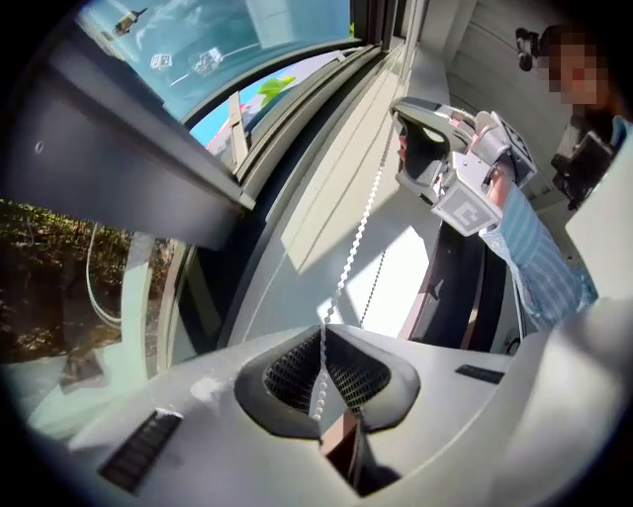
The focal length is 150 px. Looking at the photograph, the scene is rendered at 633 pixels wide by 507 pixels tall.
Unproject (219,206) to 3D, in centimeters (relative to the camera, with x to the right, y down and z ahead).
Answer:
(-11.9, -5.6, 15.5)

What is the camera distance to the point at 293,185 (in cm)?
22.5

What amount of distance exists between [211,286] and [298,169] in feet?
0.759

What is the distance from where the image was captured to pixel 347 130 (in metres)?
0.246

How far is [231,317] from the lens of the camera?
0.212m

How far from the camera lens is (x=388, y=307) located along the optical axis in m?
0.204

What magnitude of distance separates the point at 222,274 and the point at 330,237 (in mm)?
177

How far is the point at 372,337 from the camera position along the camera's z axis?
8.0 cm

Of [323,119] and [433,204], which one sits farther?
[323,119]

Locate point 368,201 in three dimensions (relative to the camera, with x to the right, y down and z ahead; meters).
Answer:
(0.079, -0.083, 0.225)

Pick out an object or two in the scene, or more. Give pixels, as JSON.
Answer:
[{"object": "bead chain", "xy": [359, 235]}]

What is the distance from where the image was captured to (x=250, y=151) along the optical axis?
18.0cm

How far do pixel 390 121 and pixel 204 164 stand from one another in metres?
0.358

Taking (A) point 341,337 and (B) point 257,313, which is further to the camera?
(B) point 257,313

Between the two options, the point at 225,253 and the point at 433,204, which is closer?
the point at 433,204

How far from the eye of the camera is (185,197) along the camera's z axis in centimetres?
11.1

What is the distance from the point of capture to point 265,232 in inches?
8.35

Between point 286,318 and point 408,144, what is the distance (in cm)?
29.7
